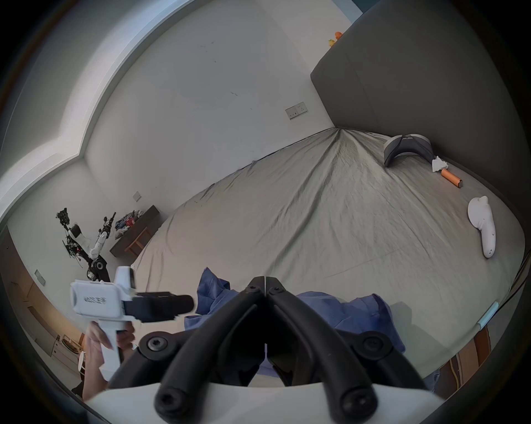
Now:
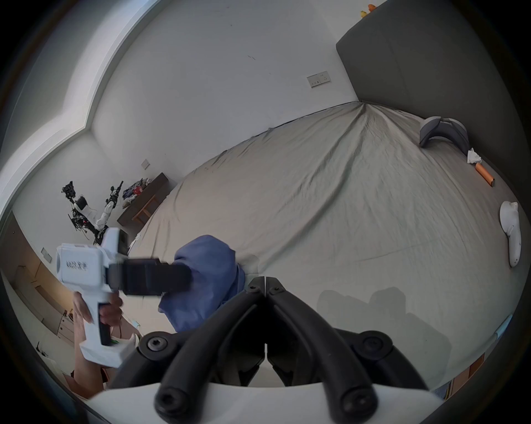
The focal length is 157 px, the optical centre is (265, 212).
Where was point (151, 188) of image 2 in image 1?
[142, 221]
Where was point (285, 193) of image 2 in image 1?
[264, 225]
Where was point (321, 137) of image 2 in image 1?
[297, 169]
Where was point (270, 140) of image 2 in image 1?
[254, 173]
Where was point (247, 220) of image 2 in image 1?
[232, 250]
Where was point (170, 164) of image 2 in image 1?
[161, 197]
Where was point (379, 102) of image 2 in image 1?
[352, 126]
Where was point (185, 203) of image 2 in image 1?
[177, 235]
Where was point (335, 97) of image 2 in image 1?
[312, 126]
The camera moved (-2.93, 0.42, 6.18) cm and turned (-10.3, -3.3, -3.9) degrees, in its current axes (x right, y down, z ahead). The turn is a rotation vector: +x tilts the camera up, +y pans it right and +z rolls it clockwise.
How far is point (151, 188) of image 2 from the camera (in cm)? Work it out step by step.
Match in image 1: (142, 221)
Lens distortion: too large to triangulate
Depth ≈ 154.6 cm
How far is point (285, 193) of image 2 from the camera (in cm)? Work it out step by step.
Match in image 1: (264, 225)
Lens distortion: small
With the camera's turn undone = (264, 225) rotated by (10.3, 3.3, 3.9) degrees = (273, 197)
Shift in x = 273 − 285 = -12 px
Pixels from centre = 273 − 265 = 8 px
Depth = (focal length × move right − pixels from centre × move ahead) ÷ shift = (157 × (-2.93) − 8 × 6.18) ÷ (-12) = (-460.01 − 49.44) ÷ (-12) = -509.45 ÷ (-12) = 42.5 cm
